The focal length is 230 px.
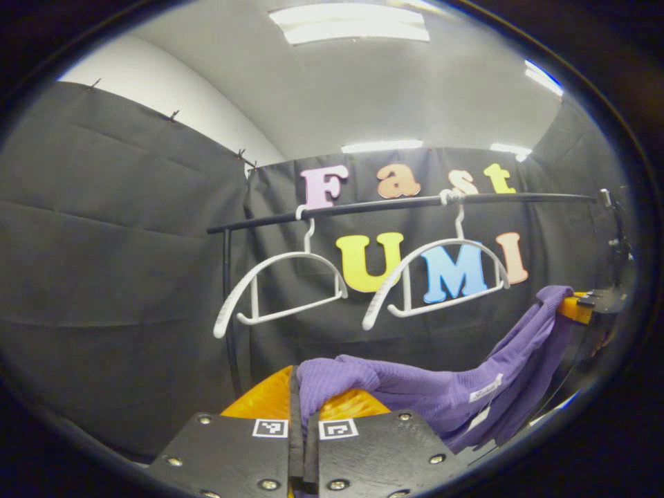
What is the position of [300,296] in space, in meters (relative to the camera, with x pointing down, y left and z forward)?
(0.265, 0.150, 1.053)

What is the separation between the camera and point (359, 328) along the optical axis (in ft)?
3.113

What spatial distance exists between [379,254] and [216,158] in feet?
3.732

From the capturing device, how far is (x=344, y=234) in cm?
112.0

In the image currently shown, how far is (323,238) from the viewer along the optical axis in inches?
44.69

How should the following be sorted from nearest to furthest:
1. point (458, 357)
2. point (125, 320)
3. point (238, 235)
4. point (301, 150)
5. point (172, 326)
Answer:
point (125, 320) → point (172, 326) → point (458, 357) → point (238, 235) → point (301, 150)

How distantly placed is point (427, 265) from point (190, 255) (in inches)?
43.20

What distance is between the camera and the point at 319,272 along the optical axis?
3.522 ft

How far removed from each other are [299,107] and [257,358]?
8.398 ft

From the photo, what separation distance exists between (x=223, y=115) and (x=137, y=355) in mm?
2119

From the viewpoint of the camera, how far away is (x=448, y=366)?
0.826 m

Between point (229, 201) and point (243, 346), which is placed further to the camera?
point (229, 201)

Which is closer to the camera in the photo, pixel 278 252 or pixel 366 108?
pixel 278 252

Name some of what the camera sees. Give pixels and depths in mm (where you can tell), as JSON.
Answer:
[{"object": "purple knit garment", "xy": [437, 391]}, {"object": "black rail", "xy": [409, 203], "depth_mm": 355}]

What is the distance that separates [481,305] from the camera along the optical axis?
0.852 metres

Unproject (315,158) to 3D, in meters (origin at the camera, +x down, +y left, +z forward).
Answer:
(-0.657, 0.091, 1.310)

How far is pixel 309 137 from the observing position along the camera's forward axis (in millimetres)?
2461

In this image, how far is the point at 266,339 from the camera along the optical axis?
99.5cm
